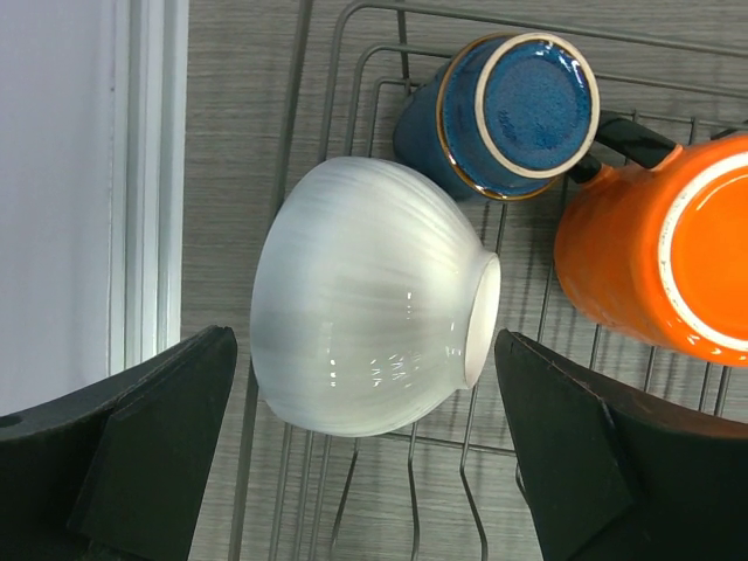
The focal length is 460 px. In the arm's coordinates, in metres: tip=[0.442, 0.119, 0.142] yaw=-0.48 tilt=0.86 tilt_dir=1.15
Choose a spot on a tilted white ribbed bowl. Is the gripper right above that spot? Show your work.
Tilted white ribbed bowl: at (362, 316)
Where the gripper would land: (364, 339)
Gap right in the picture ≈ -0.001 m
Gap up in the picture ≈ 0.008 m
Picture right, in the arm's axes = (cos(yaw), sin(yaw)) = (cos(-0.48), sin(-0.48)) = (0.887, -0.462)
Picture up, in the arm's axes = (-sin(yaw), cos(yaw)) = (0.462, 0.887)
Move = gap right × picture right + gap up × picture up = -0.001 × (0.887, -0.462) + 0.008 × (0.462, 0.887) = (0.003, 0.008) m
Target = tip + move = (0.442, 0.119) + (0.003, 0.008) = (0.445, 0.127) m
Distance to move = √(0.003² + 0.008²) = 0.009 m
Lined up (within 0.02 m)? 0.009 < 0.02, so yes
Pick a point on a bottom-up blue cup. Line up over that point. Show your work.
Bottom-up blue cup: at (520, 99)
Where the gripper would land: (364, 339)
Gap right in the picture ≈ 0.054 m
Gap up in the picture ≈ 0.083 m
Picture right, in the arm's axes = (cos(yaw), sin(yaw)) = (cos(-0.48), sin(-0.48)) = (0.887, -0.462)
Picture up, in the arm's axes = (-sin(yaw), cos(yaw)) = (0.462, 0.887)
Move = gap right × picture right + gap up × picture up = 0.054 × (0.887, -0.462) + 0.083 × (0.462, 0.887) = (0.086, 0.049) m
Target = tip + move = (0.442, 0.119) + (0.086, 0.049) = (0.528, 0.168) m
Distance to move = √(0.086² + 0.049²) = 0.099 m
Lined up already (within 0.02 m)? 0.099 ≥ 0.02, so no
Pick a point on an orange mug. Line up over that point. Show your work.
Orange mug: at (631, 269)
Where the gripper would land: (364, 339)
Gap right in the picture ≈ 0.094 m
Gap up in the picture ≈ 0.023 m
Picture right, in the arm's axes = (cos(yaw), sin(yaw)) = (cos(-0.48), sin(-0.48)) = (0.887, -0.462)
Picture up, in the arm's axes = (-sin(yaw), cos(yaw)) = (0.462, 0.887)
Move = gap right × picture right + gap up × picture up = 0.094 × (0.887, -0.462) + 0.023 × (0.462, 0.887) = (0.094, -0.023) m
Target = tip + move = (0.442, 0.119) + (0.094, -0.023) = (0.536, 0.096) m
Distance to move = √(0.094² + (-0.023)²) = 0.097 m
Lined up already (within 0.02 m)? 0.097 ≥ 0.02, so no
